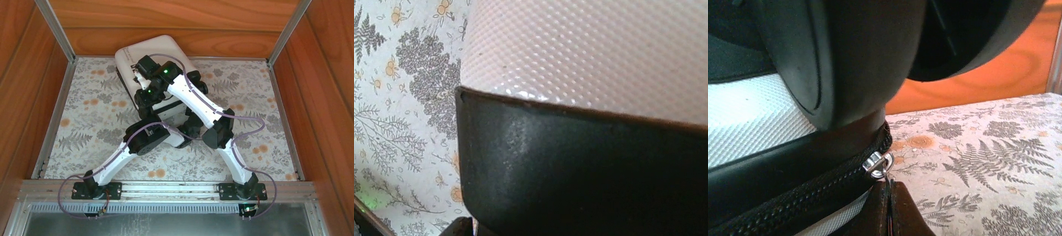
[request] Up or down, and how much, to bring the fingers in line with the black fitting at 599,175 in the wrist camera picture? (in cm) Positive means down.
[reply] -4.5
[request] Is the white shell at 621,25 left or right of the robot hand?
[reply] right
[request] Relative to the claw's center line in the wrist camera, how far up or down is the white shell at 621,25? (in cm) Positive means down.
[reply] -6.6
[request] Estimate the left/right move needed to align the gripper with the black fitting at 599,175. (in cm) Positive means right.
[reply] 1.0
